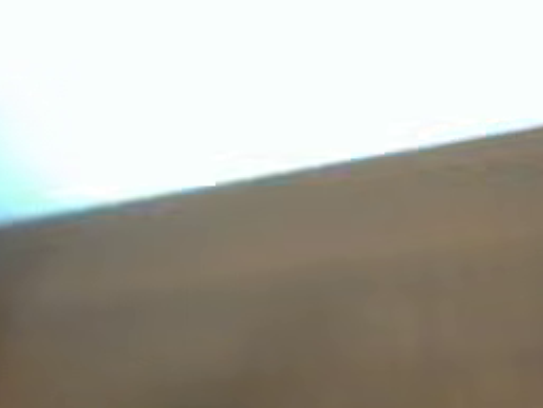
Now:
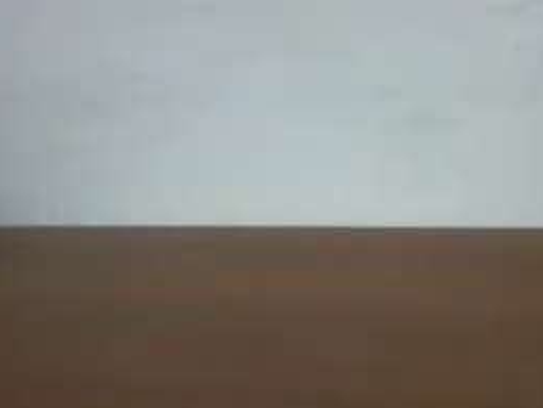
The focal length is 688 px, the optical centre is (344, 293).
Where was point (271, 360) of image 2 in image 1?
[328, 331]
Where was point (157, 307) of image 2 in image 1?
[210, 289]
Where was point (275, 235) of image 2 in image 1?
[295, 180]
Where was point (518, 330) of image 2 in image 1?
out of view
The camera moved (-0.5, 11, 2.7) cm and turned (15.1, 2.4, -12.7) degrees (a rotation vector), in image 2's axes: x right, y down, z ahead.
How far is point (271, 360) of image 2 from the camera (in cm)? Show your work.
Match in image 1: (328, 331)
Lens distortion: small
Corrected for the turn = (328, 331) rotated by (-15.1, -2.4, 12.7) degrees = (268, 511)
Parallax in y = 511 - 360 = 151 px
Pixels from centre = 511 - 293 = 218 px
Depth = (focal length * move down - pixels from centre * move ahead) / parallax = (688 * 11 - 218 * 2.7) / 151 = (7568 - 588.6) / 151 = 6979.4 / 151 = 46.2 cm
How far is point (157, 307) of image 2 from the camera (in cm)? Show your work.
Match in image 1: (210, 289)
Lens distortion: small
Corrected for the turn = (210, 289) rotated by (-15.1, -2.4, 12.7) degrees = (159, 439)
Parallax in y = 439 - 307 = 132 px
Pixels from centre = 439 - 293 = 146 px
Depth = (focal length * move down - pixels from centre * move ahead) / parallax = (688 * 11 - 146 * 2.7) / 132 = (7568 - 394.2) / 132 = 7173.8 / 132 = 54.3 cm
